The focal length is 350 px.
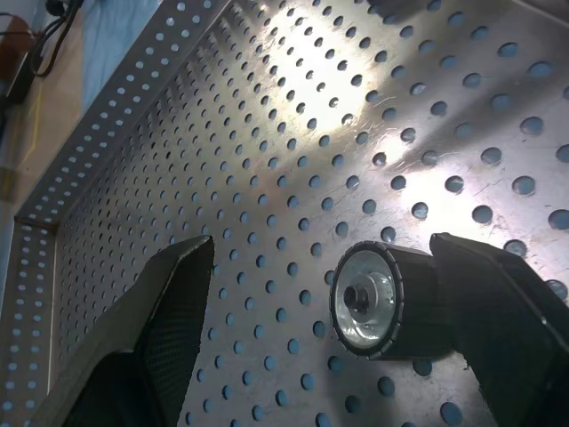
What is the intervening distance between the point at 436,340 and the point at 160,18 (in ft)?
0.994

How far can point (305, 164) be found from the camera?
7.04 inches

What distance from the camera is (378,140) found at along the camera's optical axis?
0.511 ft

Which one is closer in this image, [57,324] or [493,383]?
[493,383]

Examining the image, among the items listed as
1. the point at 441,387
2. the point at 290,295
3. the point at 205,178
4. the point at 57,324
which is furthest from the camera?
the point at 57,324

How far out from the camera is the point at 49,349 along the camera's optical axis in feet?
0.991

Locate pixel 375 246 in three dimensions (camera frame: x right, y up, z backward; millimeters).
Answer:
(32, -11, -121)

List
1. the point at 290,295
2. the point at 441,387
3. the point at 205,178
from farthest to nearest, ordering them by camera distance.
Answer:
the point at 205,178
the point at 290,295
the point at 441,387

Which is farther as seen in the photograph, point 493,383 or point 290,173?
point 290,173

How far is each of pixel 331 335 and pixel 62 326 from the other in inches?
10.80

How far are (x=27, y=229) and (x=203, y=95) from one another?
258 mm

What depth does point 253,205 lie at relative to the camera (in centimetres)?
19.1

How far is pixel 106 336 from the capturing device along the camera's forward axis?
0.201 ft

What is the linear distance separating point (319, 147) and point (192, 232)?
0.097 metres

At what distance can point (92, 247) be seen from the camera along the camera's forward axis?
1.022 feet

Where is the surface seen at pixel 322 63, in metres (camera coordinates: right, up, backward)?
(0.021, 0.084, -0.191)

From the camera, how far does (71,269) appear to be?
1.067 ft

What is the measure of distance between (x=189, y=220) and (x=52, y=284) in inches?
8.58

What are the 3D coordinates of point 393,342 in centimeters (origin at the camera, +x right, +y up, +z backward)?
(3.4, -3.9, -10.7)

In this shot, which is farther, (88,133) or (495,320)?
(88,133)

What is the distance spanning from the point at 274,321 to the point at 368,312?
5.6cm

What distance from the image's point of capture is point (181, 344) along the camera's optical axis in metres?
0.076

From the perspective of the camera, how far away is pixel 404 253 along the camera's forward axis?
11.8 centimetres
